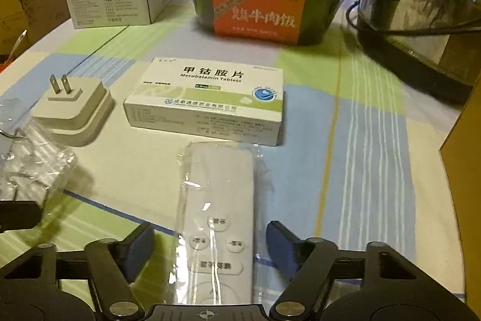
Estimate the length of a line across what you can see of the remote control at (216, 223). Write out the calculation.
True size ≈ 3.9 cm
Edges: (183, 223), (254, 225)
Apparent size = √((254 - 183)² + (225 - 223)²) = 71 px
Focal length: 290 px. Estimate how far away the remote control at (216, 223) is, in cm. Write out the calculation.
Distance from the camera = focal length · true size / apparent size = 290 · 3.9 / 71 = 15.9 cm
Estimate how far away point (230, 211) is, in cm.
15.6
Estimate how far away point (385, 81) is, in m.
0.27
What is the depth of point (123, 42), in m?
0.33
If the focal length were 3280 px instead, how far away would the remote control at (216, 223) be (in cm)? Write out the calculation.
Distance from the camera = focal length · true size / apparent size = 3280 · 3.9 / 71 = 180.2 cm
